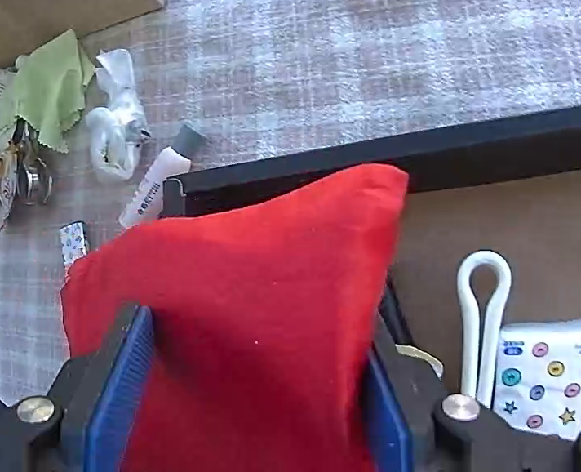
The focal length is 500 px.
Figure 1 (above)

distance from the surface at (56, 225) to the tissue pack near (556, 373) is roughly 30.6cm
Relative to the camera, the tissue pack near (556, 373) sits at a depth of 16.9cm.
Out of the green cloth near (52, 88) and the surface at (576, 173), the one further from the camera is the green cloth near (52, 88).
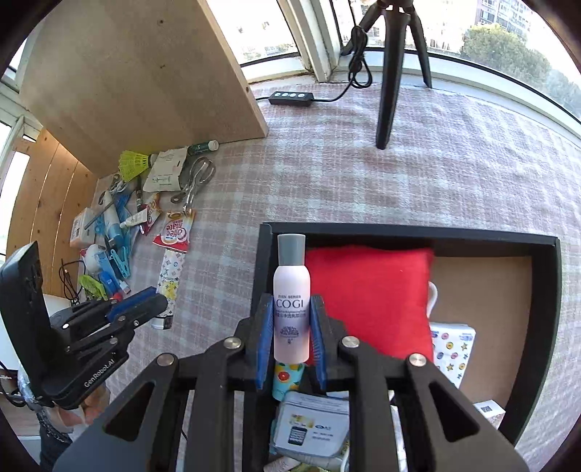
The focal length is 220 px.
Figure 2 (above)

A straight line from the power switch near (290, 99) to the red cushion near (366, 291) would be 25.0cm long.
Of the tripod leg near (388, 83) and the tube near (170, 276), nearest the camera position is the tripod leg.
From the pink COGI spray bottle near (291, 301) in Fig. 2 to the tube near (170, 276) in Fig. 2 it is 22.1cm.
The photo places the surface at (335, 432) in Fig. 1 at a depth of 9.5cm.
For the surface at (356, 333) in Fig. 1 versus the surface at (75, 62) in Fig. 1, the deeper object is the surface at (75, 62) in Fig. 1.
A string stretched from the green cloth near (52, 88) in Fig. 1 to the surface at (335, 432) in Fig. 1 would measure 29.6cm.
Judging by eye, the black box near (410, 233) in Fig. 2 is 15.1cm from the camera.
